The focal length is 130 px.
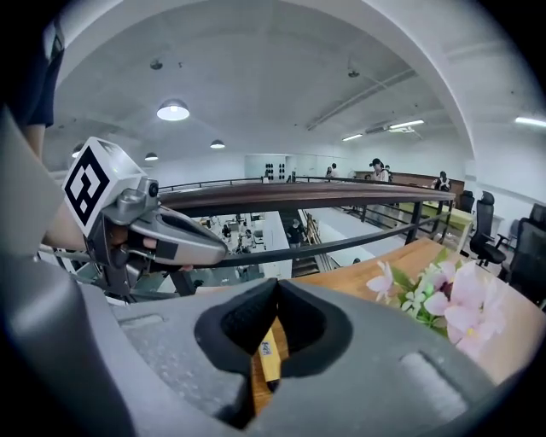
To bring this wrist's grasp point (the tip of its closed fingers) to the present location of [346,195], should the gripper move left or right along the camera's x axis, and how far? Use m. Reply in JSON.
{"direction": "right", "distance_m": 0.241}

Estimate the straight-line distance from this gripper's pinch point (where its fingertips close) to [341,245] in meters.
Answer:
0.460

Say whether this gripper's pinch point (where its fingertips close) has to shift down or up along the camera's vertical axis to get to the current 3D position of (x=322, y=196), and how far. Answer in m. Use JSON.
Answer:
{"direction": "up", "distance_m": 0.109}

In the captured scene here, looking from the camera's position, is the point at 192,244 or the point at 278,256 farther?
the point at 278,256

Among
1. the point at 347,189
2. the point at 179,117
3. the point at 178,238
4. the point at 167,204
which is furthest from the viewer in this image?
the point at 179,117

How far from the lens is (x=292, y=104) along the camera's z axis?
3497 mm

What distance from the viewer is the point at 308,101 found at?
3.252 metres

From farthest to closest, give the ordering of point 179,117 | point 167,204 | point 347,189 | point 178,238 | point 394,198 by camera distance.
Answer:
point 179,117, point 394,198, point 347,189, point 167,204, point 178,238

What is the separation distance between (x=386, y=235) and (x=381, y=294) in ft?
1.747

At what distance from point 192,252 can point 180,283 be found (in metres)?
0.404

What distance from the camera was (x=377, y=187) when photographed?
0.430m

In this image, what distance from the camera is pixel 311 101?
10.777 ft

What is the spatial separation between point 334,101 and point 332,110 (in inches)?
22.79

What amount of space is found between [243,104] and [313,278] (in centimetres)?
503.0

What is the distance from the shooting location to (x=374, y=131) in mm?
3902

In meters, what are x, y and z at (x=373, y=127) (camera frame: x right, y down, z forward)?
(3.965, -3.572, 3.883)

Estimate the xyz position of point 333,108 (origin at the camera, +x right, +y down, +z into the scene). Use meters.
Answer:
(2.012, -3.683, 3.473)

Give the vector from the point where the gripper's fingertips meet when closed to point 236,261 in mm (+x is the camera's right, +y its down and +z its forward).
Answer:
(-118, 96, 285)

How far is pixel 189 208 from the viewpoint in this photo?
0.994ft

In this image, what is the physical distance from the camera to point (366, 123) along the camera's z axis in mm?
3900

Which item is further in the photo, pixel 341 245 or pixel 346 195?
pixel 341 245

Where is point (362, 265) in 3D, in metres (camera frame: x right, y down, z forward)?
(0.268, 0.157, 0.341)

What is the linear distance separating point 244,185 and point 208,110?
5146mm

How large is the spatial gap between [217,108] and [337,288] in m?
5.339

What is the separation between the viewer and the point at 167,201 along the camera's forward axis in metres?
0.288

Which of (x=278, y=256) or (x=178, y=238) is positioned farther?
(x=278, y=256)

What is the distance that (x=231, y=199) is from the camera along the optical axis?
31.8cm
